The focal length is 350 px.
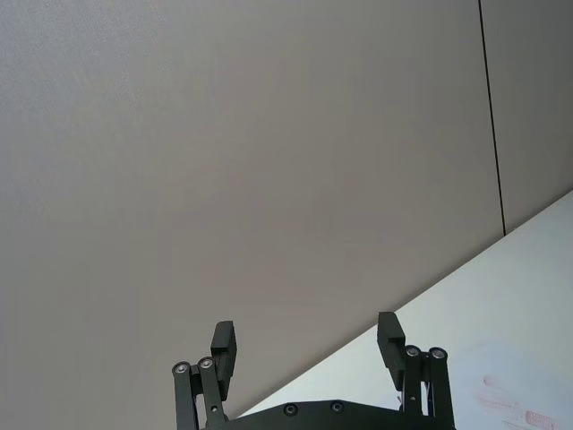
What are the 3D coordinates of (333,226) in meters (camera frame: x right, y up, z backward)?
(0.050, -0.018, -0.386)

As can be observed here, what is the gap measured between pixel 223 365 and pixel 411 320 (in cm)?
31.7

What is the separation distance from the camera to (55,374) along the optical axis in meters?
0.270

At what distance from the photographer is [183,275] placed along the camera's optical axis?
12.22 inches

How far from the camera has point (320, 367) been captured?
15.14 inches

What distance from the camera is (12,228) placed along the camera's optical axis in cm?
24.5

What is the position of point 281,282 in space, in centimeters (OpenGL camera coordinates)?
(-0.7, -7.5, -36.2)

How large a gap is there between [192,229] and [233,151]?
0.078 metres

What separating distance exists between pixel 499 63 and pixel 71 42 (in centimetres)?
52.3

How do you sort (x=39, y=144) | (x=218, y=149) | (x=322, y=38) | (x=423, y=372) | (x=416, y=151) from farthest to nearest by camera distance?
(x=416, y=151) > (x=322, y=38) > (x=218, y=149) > (x=39, y=144) > (x=423, y=372)

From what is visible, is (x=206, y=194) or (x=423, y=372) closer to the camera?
(x=423, y=372)

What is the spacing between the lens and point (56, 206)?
0.257 m

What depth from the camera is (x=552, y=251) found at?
47.6cm

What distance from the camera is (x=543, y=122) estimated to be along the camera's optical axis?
0.573 m

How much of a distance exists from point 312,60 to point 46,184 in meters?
0.255

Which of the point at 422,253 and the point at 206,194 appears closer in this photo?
the point at 206,194

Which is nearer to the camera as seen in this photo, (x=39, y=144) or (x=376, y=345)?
(x=39, y=144)

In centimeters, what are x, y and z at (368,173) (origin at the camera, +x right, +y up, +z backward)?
(9.1, 4.1, -40.2)

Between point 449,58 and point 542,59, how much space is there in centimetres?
22.0

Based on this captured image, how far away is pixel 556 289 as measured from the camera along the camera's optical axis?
402mm

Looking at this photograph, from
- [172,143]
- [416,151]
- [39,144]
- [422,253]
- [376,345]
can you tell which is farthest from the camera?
[422,253]

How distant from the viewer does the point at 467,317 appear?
0.398 metres

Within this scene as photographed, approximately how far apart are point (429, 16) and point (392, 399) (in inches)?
16.65
